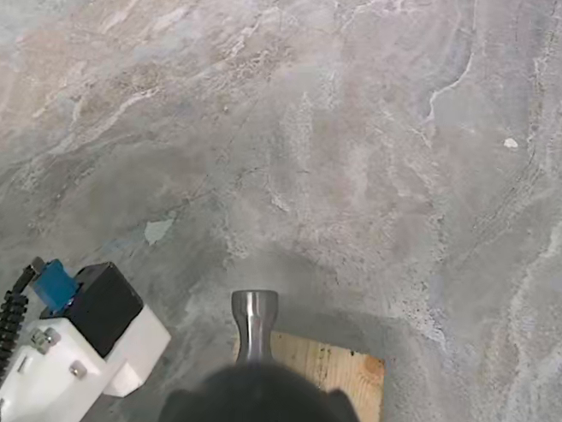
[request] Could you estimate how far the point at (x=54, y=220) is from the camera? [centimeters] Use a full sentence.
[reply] The point at (x=54, y=220) appears at a camera distance of 40.4 cm.
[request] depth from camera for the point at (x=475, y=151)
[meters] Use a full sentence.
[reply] Seen from the camera, the point at (x=475, y=151) lies at a depth of 0.409 m.
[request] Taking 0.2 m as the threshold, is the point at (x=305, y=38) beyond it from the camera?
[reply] yep
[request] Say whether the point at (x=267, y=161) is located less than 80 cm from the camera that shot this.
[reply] yep
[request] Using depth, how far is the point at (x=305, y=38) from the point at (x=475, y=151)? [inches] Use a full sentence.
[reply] In the real scene, the point at (x=305, y=38) and the point at (x=475, y=151) are separated by 6.1 in, point to point.
